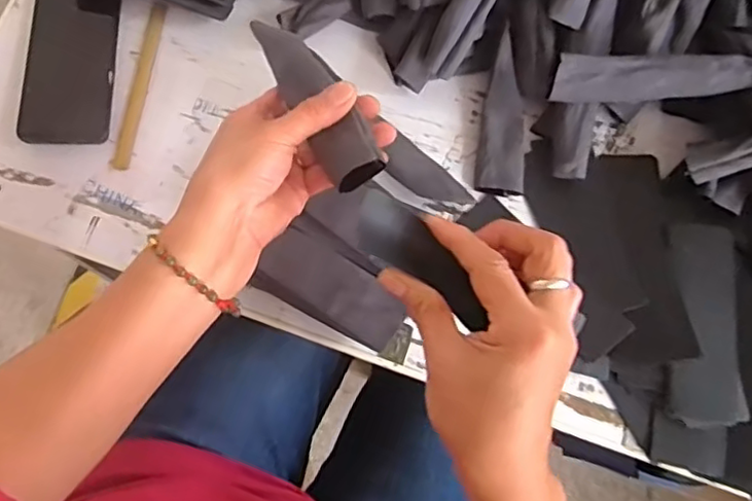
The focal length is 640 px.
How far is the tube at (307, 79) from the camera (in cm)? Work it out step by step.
Edge pixels: (258, 21), (353, 191)
Physical size: about 12.8 cm
Size in the image = sqrt((353 - 258)^2 + (191 - 21)^2) = 195 px
Distance from the camera = focal length * physical size / size in the image = 640 * 12.8 / 195 = 42.0 cm
